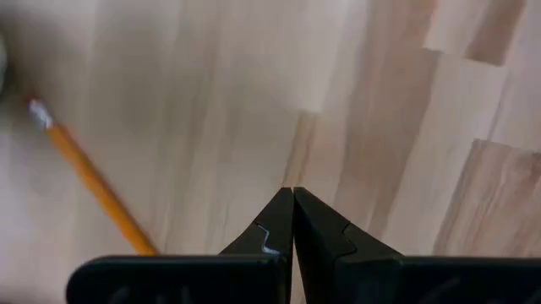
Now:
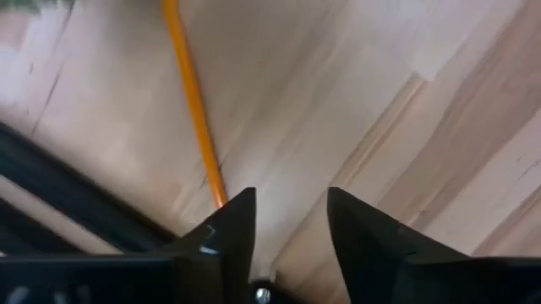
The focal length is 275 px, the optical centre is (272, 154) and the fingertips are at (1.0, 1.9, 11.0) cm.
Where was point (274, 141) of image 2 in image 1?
[202, 215]
